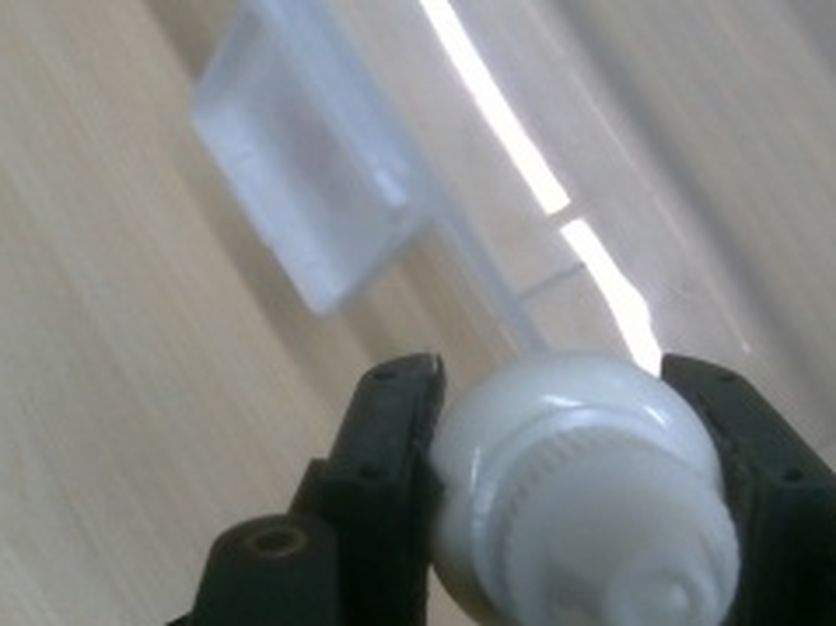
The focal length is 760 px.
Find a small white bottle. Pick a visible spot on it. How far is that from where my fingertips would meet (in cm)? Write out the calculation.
Where the fingertips would meet: pixel (534, 407), depth ≈ 11.2 cm
Small white bottle: pixel (585, 547), depth ≈ 6.8 cm
Forward = object depth - fingertip depth = 6.8 - 11.2 = -4.4 cm
Right of the fingertips ≈ 0.1 cm
Down from the fingertips ≈ 1.0 cm
Distance = √(forward² + right² + down²) = √((-4.4)² + 0.1² + 1.0²) = 4.5 cm
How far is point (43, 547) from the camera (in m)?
0.245
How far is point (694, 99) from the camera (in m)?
0.265
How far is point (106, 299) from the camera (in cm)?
25.0
